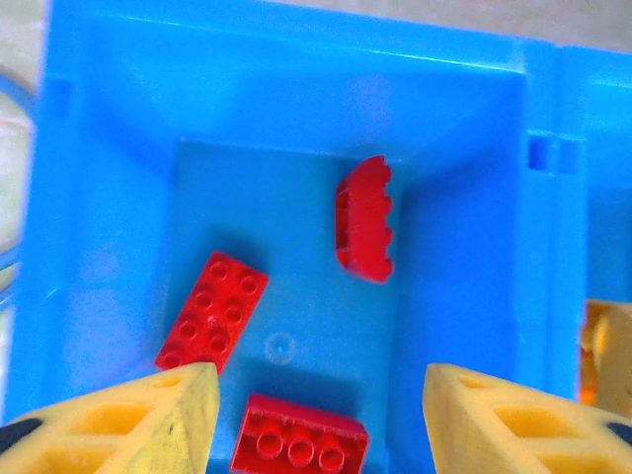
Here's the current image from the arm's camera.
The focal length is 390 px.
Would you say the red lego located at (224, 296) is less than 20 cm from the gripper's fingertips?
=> Yes.
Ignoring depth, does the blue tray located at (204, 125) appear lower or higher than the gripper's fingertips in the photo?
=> Higher.
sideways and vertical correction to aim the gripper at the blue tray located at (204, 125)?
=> 5.8 cm to the left and 2.7 cm up.
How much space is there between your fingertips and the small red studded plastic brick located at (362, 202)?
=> Roughly 11.0 cm.
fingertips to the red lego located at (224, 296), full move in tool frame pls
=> 4.9 cm to the left, 4.9 cm down and 8.5 cm forward.
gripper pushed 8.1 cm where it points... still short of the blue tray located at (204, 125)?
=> Yes.
